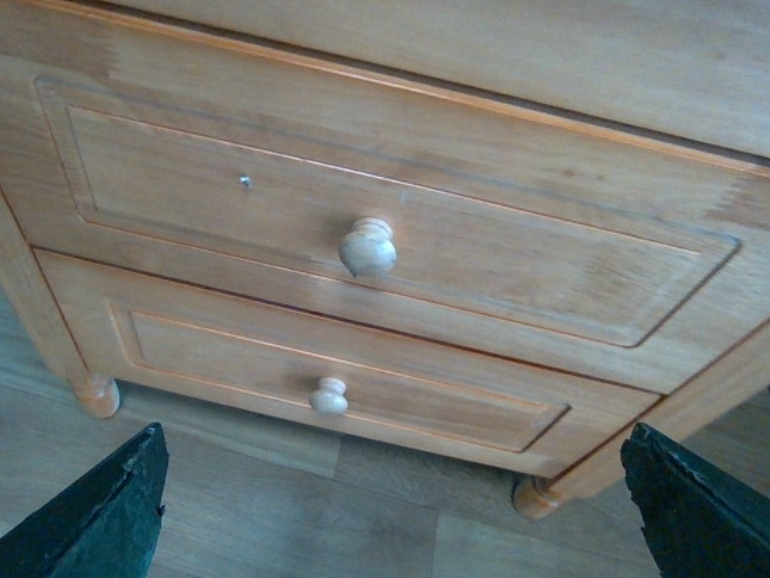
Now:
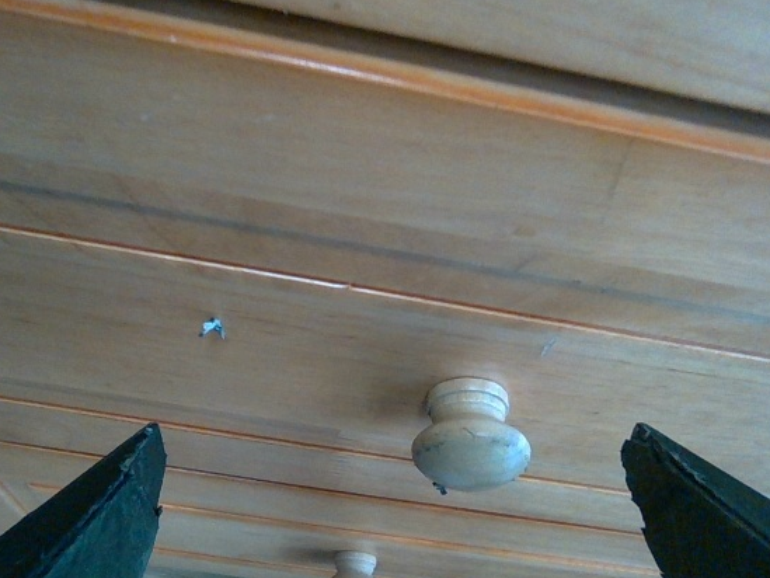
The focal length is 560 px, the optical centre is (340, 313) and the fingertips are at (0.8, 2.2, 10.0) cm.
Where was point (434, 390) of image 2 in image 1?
[353, 224]
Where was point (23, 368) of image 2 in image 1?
[148, 210]
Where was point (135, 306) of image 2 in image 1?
[208, 169]
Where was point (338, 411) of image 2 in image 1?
[308, 241]
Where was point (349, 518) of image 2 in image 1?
[324, 342]
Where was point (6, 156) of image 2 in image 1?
[165, 92]
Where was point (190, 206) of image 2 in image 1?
[238, 117]
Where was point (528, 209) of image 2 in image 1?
[373, 121]
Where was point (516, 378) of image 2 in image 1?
[393, 217]
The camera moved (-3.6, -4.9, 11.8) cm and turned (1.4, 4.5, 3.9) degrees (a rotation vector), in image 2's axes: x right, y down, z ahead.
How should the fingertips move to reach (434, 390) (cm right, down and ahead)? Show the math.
Same point in image 1: (353, 224)
Lens distortion: small
Corrected for the turn = (353, 224) rotated by (-1.4, -4.5, -3.9) degrees = (303, 239)
Parallax in y = 239 - 390 = -151 px
Pixels from centre = 239 - 313 = -74 px
Depth = (focal length · move down - pixels from centre · move ahead) / parallax = (560 · (-4.9) - (-74) · 11.8) / (-151) = (-2744 - (-873.2)) / (-151) = -1870.8 / (-151) = 12.4 cm
Right of the camera = (x - centre x) · depth / focal length = (434 - 340) · 12.4 / 560 = 2.1 cm
Down from the camera = (y - centre y) · depth / focal length = (390 - 313) · 12.4 / 560 = 1.7 cm
Offset = (right, down, depth) - fingertips = (2.1, 1.7, 12.4) - (0.8, 2.2, 10.0) = (1.3, -0.5, 2.4) cm
Would the fingertips close on that exact spot? no
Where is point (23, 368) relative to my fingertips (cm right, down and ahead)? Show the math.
Same point in image 1: (148, 210)
Lens distortion: small
Corrected for the turn = (148, 210) rotated by (-1.4, -4.5, -3.9) degrees = (92, 236)
Parallax in y = 236 - 368 = -132 px
Pixels from centre = 236 - 313 = -77 px
Depth = (focal length · move down - pixels from centre · move ahead) / parallax = (560 · (-4.9) - (-77) · 11.8) / (-132) = (-2744 - (-908.6)) / (-132) = -1835.4 / (-132) = 13.9 cm
Right of the camera = (x - centre x) · depth / focal length = (23 - 340) · 13.9 / 560 = -7.9 cm
Down from the camera = (y - centre y) · depth / focal length = (368 - 313) · 13.9 / 560 = 1.4 cm
Offset = (right, down, depth) - fingertips = (-7.9, 1.4, 13.9) - (0.8, 2.2, 10.0) = (-8.7, -0.8, 3.9) cm
Would the fingertips close on that exact spot? no
